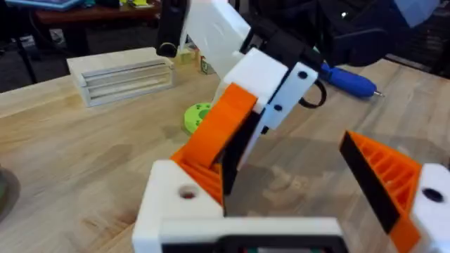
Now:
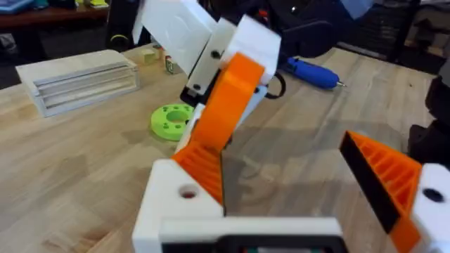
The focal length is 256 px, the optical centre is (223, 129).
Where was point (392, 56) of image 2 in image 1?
[437, 68]
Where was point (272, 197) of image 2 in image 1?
[298, 202]
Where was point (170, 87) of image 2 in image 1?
[203, 86]
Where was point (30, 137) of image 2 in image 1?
[75, 124]
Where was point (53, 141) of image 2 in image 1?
[95, 129]
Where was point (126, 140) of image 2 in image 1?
[159, 135]
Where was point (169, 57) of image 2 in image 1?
[203, 58]
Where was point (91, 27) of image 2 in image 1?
[131, 26]
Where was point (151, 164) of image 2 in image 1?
hidden
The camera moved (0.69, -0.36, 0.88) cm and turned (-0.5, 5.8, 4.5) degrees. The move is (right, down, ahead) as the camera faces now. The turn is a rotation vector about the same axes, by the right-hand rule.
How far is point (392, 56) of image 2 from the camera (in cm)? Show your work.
In image 1: (437, 68)
Lens distortion: small
With the camera's turn undone = (437, 68) rotated by (0.5, -5.8, -4.5) degrees = (392, 56)
Shift in x = 392 - 392 = 0 px, too small to triangulate
Depth ~ 155.4 cm
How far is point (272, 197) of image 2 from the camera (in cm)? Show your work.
In image 1: (298, 202)
Lens distortion: small
With the camera's turn undone = (298, 202) rotated by (0.5, -5.8, -4.5) degrees = (276, 193)
Shift in x = 276 - 272 = 4 px, too small to triangulate
Depth ~ 35.2 cm
